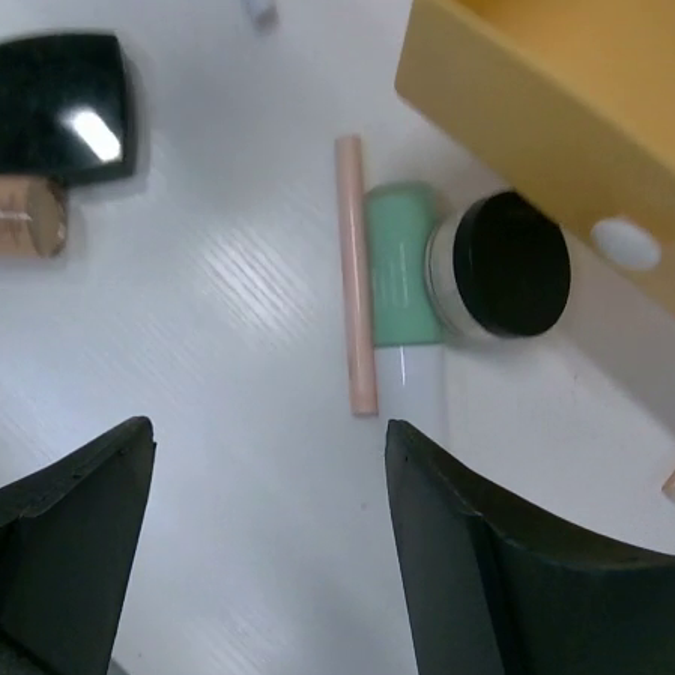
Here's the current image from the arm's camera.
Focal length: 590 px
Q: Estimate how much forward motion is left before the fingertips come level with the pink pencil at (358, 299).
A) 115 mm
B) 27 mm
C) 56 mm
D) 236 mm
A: A
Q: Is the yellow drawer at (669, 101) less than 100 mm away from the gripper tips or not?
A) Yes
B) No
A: B
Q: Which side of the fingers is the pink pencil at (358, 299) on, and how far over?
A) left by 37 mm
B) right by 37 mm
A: B
